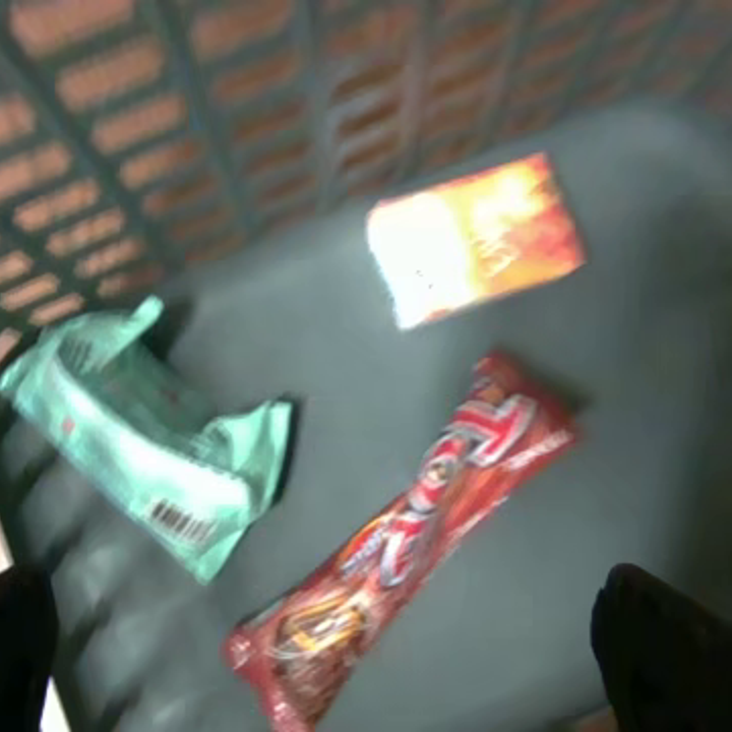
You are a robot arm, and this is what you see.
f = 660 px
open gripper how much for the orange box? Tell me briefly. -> Probably around 5.1 cm.
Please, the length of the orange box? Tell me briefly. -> 8.0 cm or so.
